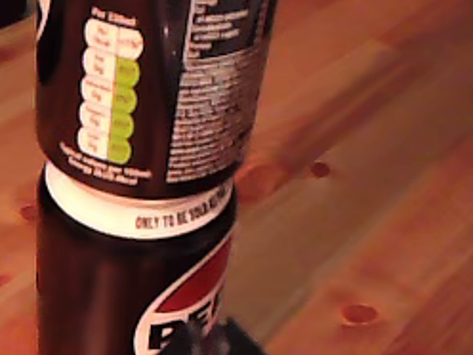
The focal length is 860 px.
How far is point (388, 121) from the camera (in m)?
0.504
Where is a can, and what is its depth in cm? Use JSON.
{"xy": [130, 271], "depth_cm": 25.6}
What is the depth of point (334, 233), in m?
0.420
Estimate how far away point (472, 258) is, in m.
0.415
